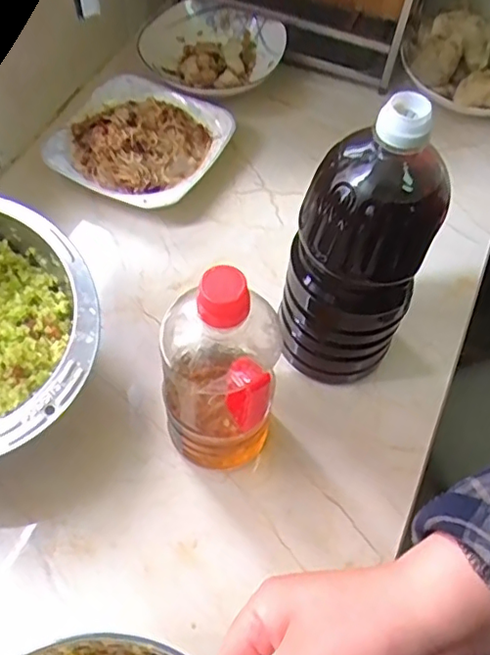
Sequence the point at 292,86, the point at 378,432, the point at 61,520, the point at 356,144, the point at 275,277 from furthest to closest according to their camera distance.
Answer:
1. the point at 292,86
2. the point at 275,277
3. the point at 378,432
4. the point at 61,520
5. the point at 356,144

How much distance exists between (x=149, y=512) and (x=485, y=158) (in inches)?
23.89

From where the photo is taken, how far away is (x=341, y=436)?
555mm

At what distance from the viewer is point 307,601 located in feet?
0.907

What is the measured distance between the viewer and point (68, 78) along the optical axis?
778 millimetres

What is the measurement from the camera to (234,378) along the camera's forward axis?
1.322 feet

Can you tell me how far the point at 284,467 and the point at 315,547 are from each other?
0.074m

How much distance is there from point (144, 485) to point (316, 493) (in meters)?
0.154

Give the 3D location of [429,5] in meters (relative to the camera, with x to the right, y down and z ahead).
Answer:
(0.268, -0.467, 0.856)

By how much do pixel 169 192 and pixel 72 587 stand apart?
16.12 inches

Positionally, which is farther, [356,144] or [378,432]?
[378,432]

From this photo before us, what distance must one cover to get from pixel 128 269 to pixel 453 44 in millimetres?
524

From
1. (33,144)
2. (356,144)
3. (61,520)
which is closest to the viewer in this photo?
(356,144)

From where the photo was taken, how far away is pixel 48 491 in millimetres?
511

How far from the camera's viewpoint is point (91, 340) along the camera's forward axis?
0.479 metres

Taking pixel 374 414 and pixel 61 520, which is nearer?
pixel 61 520

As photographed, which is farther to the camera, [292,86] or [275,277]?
[292,86]

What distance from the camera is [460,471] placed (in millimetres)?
880

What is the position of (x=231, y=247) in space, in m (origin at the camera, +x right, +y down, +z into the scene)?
(-0.016, -0.092, 0.670)

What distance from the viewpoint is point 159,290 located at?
63.8 centimetres

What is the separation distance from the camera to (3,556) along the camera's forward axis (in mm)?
483

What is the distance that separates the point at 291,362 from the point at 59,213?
1.150 ft

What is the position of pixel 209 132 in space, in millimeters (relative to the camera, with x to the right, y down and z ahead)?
(-45, -245, 737)
